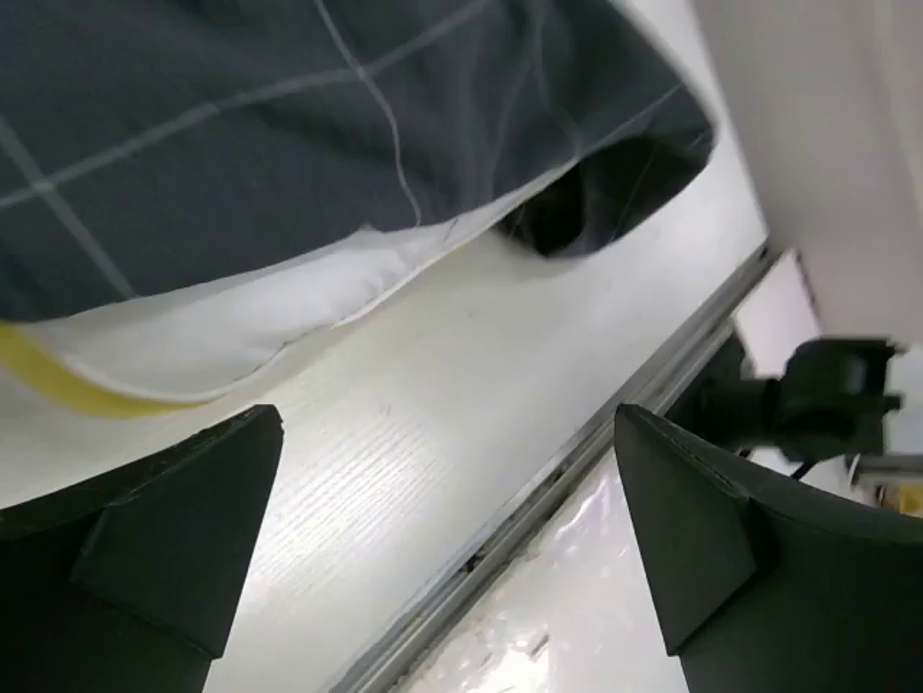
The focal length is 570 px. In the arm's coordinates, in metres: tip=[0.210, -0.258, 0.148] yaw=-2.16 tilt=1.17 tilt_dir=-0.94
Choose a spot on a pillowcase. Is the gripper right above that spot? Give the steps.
Pillowcase: pixel (290, 130)
Going straight down, the gripper lands at: (255, 429)
Offset right in the image ≈ -0.032 m (measured parallel to the ground, though from here the point appears right of the landing spot)
Offset up in the image ≈ 0.087 m
Image right, in the arm's axes = (cos(yaw), sin(yaw)) = (cos(-2.16), sin(-2.16)) = (-0.556, -0.831)
Image up, in the arm's axes = (-sin(yaw), cos(yaw)) = (0.831, -0.556)
Move = offset right × image right + offset up × image up = -0.032 × (-0.556, -0.831) + 0.087 × (0.831, -0.556) = (0.090, -0.022) m
Goal = tip + move = (0.210, -0.258) + (0.090, -0.022) = (0.300, -0.280) m
Distance to move = √(0.090² + (-0.022)²) = 0.093 m
Lined up (within 0.02 m)? 0.093 ≥ 0.02, so no
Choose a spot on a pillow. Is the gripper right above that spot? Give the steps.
Pillow: pixel (218, 325)
Going straight down, the gripper lands at: (255, 429)
Offset right in the image ≈ -0.043 m
Offset up in the image ≈ 0.029 m
Image right, in the arm's axes = (cos(yaw), sin(yaw)) = (cos(-2.16), sin(-2.16)) = (-0.556, -0.831)
Image up, in the arm's axes = (-sin(yaw), cos(yaw)) = (0.831, -0.556)
Move = offset right × image right + offset up × image up = -0.043 × (-0.556, -0.831) + 0.029 × (0.831, -0.556) = (0.048, 0.020) m
Goal = tip + move = (0.210, -0.258) + (0.048, 0.020) = (0.258, -0.238) m
Distance to move = √(0.048² + 0.020²) = 0.052 m
Lined up (within 0.02 m)? 0.052 ≥ 0.02, so no
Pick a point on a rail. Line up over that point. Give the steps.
Rail: pixel (577, 478)
Going straight down, the gripper lands at: (255, 429)
Offset right in the image ≈ 0.231 m
Offset up in the image ≈ -0.033 m
Image right, in the arm's axes = (cos(yaw), sin(yaw)) = (cos(-2.16), sin(-2.16)) = (-0.556, -0.831)
Image up, in the arm's axes = (-sin(yaw), cos(yaw)) = (0.831, -0.556)
Move = offset right × image right + offset up × image up = 0.231 × (-0.556, -0.831) + (-0.033) × (0.831, -0.556) = (-0.156, -0.174) m
Goal = tip + move = (0.210, -0.258) + (-0.156, -0.174) = (0.054, -0.432) m
Distance to move = √((-0.156)² + (-0.174)²) = 0.234 m
Lined up already (within 0.02 m)? 0.234 ≥ 0.02, so no
